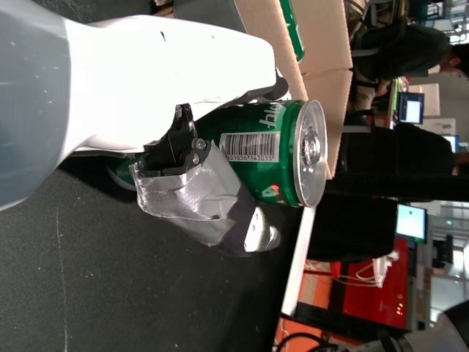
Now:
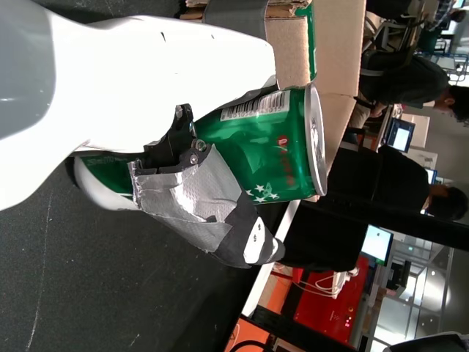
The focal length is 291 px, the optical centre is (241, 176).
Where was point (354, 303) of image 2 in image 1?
[402, 289]
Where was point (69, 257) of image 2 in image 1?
[88, 272]
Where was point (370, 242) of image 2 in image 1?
[404, 222]
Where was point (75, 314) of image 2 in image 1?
[105, 329]
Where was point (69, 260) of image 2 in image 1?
[89, 275]
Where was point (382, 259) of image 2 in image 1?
[421, 237]
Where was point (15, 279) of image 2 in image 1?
[36, 299]
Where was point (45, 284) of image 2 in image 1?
[69, 301]
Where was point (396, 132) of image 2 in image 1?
[406, 105]
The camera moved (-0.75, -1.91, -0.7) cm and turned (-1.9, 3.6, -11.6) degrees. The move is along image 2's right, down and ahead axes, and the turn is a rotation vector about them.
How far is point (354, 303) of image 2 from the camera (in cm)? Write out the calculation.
Match in image 1: (402, 289)
Lens distortion: small
Without the rotation = (402, 289) rotated by (1.9, -3.6, 11.6) degrees = (353, 302)
Parallax in x = 353 - 354 = -1 px, too small to triangulate
Depth by eye: about 321.0 cm
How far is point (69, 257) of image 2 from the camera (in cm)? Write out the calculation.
Match in image 1: (88, 272)
Lens distortion: small
Without the rotation = (88, 272) rotated by (1.9, -3.6, 11.6) degrees = (49, 230)
Parallax in y = 230 - 257 = -27 px
Pixels from centre = 230 - 176 = 54 px
Depth = (focal length * move down - pixels from centre * move ahead) / parallax = (291 * (-1.91) - 54 * (-0.7)) / (-27) = (-555.81 - (-37.8)) / (-27) = -518.01 / (-27) = 19.2 cm
